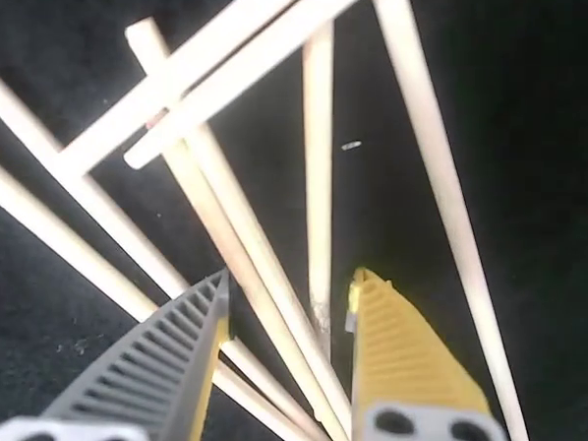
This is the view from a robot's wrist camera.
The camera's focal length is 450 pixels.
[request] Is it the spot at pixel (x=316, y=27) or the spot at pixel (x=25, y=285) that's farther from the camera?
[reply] The spot at pixel (x=25, y=285).
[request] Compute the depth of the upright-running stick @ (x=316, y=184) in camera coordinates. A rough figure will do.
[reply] 111 mm.
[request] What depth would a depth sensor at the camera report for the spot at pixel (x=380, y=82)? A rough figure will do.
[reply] 98 mm.
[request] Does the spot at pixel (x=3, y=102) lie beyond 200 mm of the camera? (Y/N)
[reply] N.
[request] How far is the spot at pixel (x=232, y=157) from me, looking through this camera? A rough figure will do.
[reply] 105 mm.
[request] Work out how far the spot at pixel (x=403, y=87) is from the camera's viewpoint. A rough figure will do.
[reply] 98 mm.
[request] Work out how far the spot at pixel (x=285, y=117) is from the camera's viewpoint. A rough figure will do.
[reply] 101 mm.
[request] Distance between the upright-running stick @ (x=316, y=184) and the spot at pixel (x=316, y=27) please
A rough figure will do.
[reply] 36 mm.
